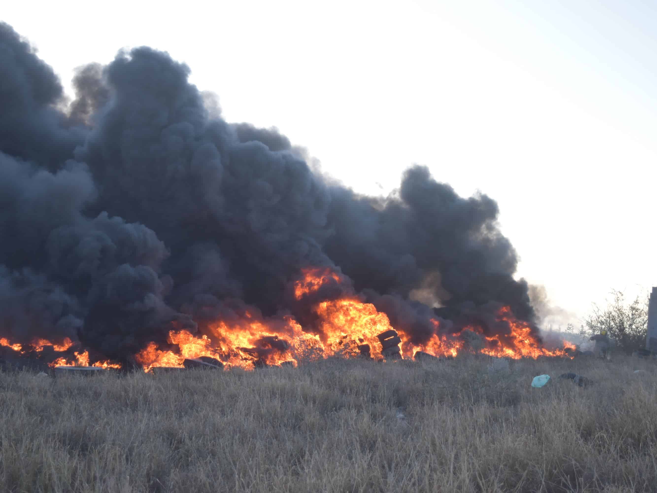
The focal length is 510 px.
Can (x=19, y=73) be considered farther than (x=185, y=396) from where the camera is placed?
Yes

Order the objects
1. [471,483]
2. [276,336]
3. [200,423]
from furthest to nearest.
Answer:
[276,336] > [200,423] > [471,483]

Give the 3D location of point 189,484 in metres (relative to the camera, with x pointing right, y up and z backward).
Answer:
(-1.48, -2.53, -5.38)

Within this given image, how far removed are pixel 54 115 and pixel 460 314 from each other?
2631 centimetres

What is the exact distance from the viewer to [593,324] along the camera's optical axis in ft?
102

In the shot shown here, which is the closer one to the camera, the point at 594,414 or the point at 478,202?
the point at 594,414

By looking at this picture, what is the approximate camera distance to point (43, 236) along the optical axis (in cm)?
2358

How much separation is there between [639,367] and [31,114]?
31136 millimetres

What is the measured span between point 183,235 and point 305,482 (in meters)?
24.2

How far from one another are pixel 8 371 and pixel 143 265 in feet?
31.8

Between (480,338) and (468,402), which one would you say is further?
(480,338)

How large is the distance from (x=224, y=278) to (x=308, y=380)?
15.6 metres

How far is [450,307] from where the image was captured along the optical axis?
3139 cm

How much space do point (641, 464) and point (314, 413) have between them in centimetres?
457

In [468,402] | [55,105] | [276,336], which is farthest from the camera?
[55,105]

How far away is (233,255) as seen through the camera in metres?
28.3

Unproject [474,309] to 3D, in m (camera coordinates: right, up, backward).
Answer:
(8.44, -3.65, -29.74)

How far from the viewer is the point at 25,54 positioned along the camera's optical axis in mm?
28250

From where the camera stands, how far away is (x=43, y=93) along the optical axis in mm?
29157

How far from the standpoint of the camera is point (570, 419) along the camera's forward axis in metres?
7.27

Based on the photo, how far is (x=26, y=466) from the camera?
542cm

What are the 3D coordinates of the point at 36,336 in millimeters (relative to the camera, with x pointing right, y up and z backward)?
(-12050, -3721, -20710)

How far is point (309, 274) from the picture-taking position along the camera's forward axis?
25.0m
